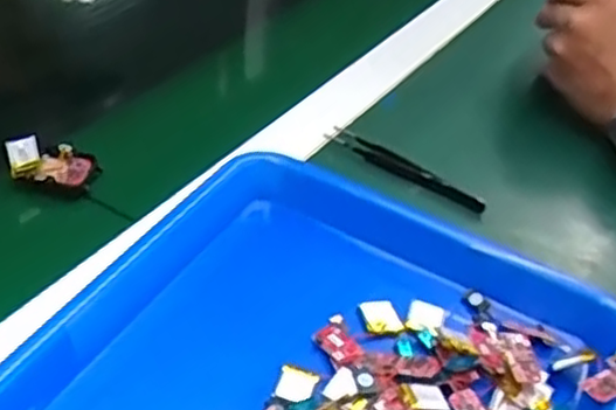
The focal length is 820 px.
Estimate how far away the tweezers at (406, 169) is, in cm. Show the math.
Edge pixels: (328, 134), (484, 212)
Actual size across the view ~ 11.7 cm
Size in the image = sqrt((484 - 328)**2 + (212 - 134)**2) = 174 px
Depth = focal length * actual size / size in the image = 820 * 11.7 / 174 = 55.1 cm
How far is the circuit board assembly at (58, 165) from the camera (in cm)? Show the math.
Edge pixels: (3, 146), (101, 172)
Actual size across the view ~ 6.3 cm
Size in the image = sqrt((101 - 3)**2 + (172 - 146)**2) = 101 px
Depth = focal length * actual size / size in the image = 820 * 6.3 / 101 = 51.1 cm
